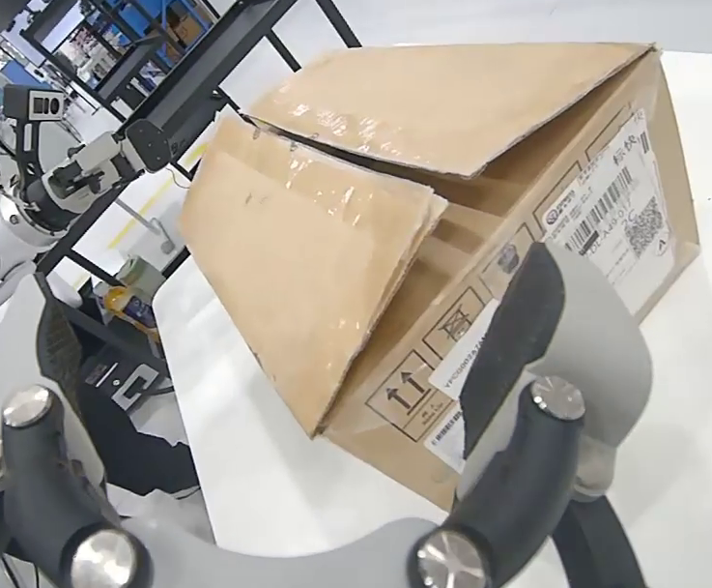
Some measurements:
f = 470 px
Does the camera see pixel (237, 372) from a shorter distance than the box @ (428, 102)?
no
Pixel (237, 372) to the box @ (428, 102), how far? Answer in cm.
37
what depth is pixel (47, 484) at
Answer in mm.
66
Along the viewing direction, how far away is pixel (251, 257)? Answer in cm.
30
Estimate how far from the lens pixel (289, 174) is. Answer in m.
0.30
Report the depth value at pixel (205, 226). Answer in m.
0.38
